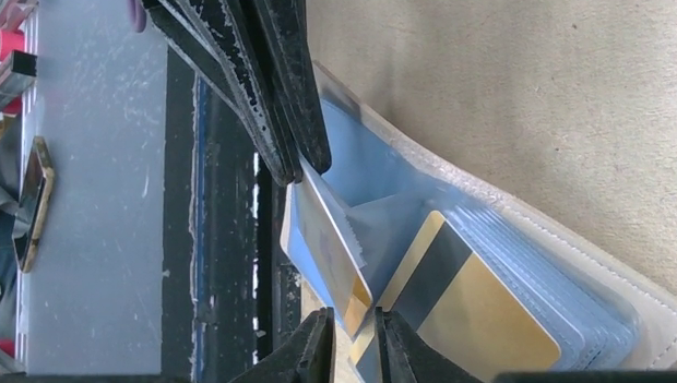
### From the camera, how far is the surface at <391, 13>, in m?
approx. 0.212 meters

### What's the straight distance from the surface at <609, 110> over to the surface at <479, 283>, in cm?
approx. 6.9 centimeters

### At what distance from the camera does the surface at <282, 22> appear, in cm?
approx. 12.3 centimeters

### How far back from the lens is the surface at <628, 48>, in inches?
approx. 5.6 inches

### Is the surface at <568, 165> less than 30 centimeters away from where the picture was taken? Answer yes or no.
yes

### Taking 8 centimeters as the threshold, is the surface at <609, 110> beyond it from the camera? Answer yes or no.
yes

